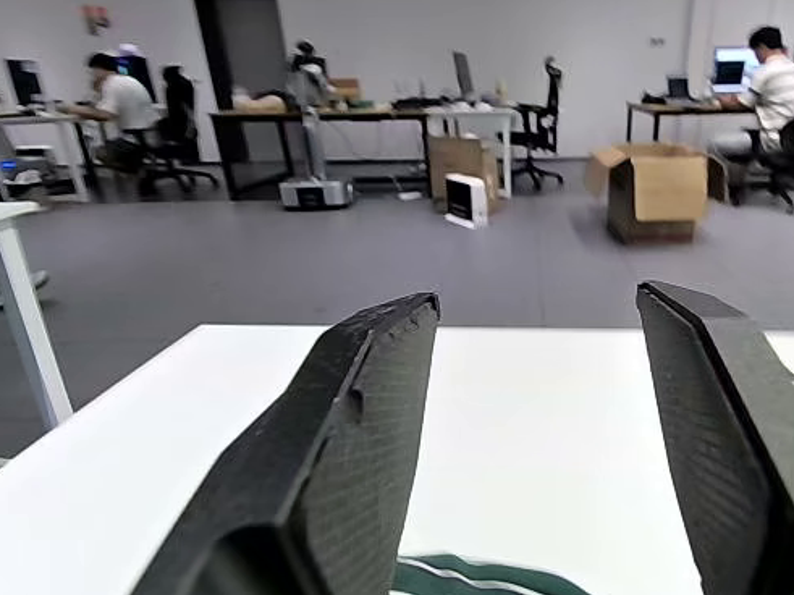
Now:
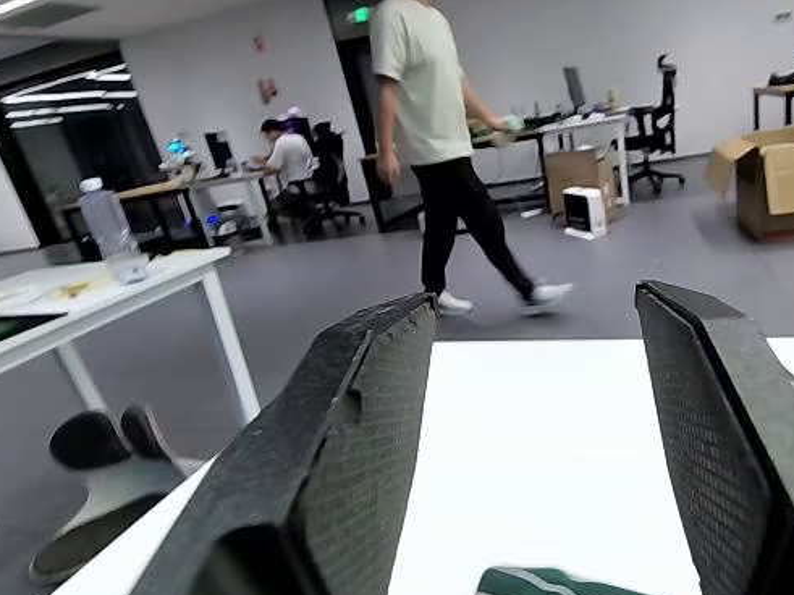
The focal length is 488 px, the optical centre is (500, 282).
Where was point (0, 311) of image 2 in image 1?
out of view
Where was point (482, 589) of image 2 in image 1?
hidden
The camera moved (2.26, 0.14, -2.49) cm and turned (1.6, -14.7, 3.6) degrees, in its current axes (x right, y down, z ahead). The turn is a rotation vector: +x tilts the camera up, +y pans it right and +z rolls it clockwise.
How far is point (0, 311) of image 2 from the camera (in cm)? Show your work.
Same point in image 1: out of view, so can't triangulate
Depth ≈ 104.0 cm
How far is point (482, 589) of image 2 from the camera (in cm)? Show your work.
Same point in image 1: hidden, so can't triangulate
Depth ≈ 26.0 cm
